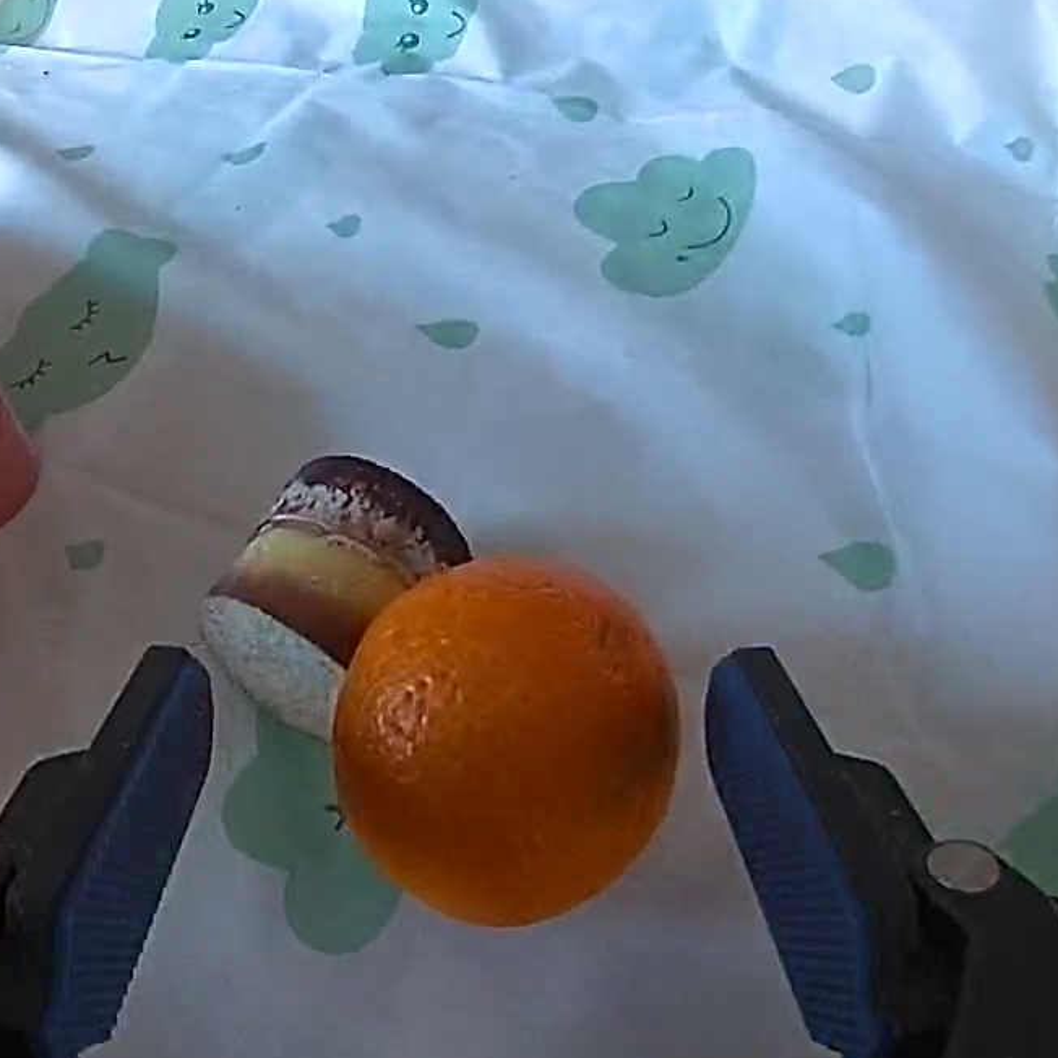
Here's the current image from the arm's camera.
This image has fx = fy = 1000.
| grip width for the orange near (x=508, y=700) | 4.2 centimetres |
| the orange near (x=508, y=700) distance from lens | 10.8 centimetres |
